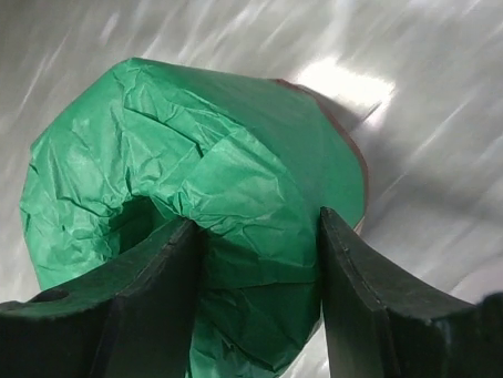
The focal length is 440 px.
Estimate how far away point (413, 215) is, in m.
0.226
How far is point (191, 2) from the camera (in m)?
0.255
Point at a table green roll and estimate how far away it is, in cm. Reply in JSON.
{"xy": [201, 179], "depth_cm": 11.9}
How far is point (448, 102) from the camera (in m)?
0.214
